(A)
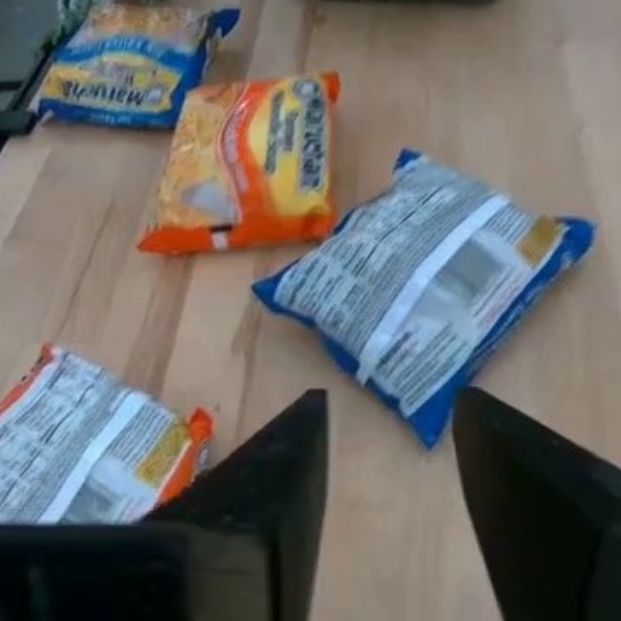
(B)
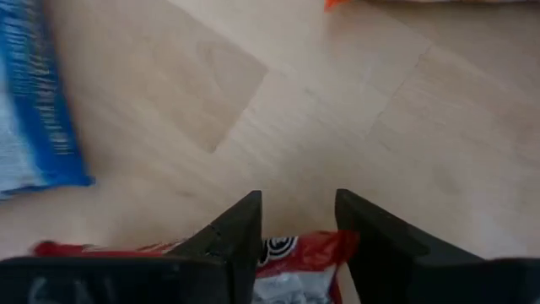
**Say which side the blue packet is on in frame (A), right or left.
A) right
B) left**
A) right

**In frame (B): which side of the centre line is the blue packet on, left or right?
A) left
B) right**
A) left

